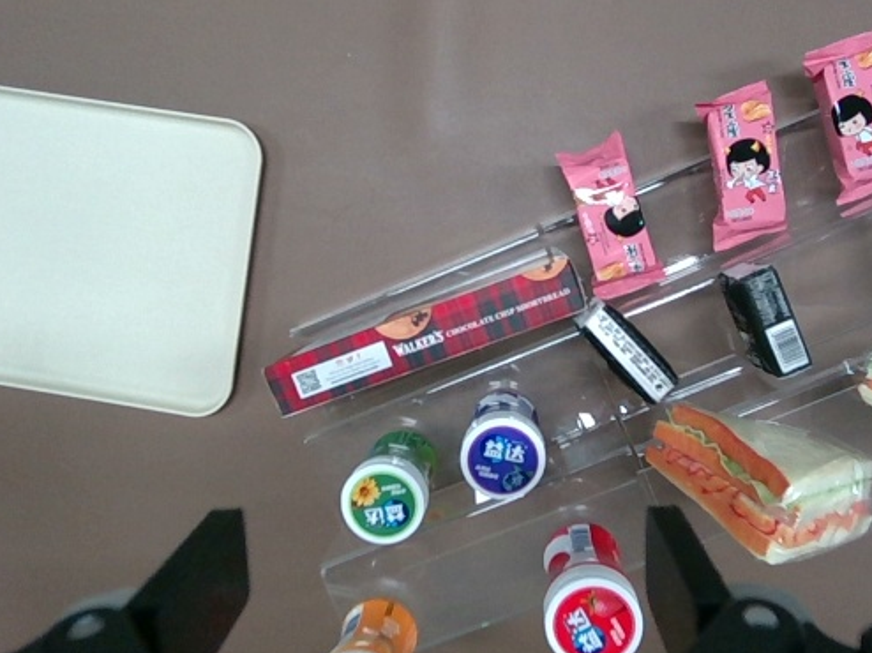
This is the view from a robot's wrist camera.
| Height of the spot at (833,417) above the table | 0.0cm. |
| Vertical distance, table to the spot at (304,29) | 0.0cm. |
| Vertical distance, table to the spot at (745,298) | 14.0cm. |
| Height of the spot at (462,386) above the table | 2.2cm. |
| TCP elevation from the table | 44.3cm. |
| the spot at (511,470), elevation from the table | 17.3cm. |
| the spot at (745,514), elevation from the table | 23.9cm. |
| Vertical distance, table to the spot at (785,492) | 25.7cm. |
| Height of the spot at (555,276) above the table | 11.4cm. |
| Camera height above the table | 59.4cm. |
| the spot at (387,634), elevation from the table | 18.4cm. |
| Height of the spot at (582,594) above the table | 23.3cm. |
